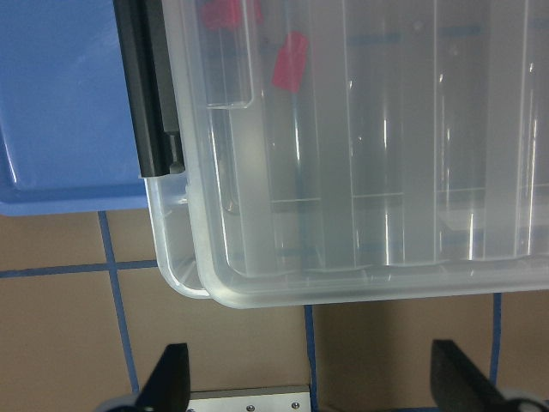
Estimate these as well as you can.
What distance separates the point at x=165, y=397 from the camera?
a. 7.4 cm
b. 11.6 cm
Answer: b. 11.6 cm
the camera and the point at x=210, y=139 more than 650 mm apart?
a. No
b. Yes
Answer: a. No
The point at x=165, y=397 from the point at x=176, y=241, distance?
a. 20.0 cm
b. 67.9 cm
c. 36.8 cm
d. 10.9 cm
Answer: a. 20.0 cm
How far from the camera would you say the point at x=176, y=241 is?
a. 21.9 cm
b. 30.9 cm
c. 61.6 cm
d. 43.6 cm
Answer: b. 30.9 cm
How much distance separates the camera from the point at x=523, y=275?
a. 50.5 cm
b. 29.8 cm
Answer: b. 29.8 cm
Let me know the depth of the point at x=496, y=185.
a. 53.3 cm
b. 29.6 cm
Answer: b. 29.6 cm
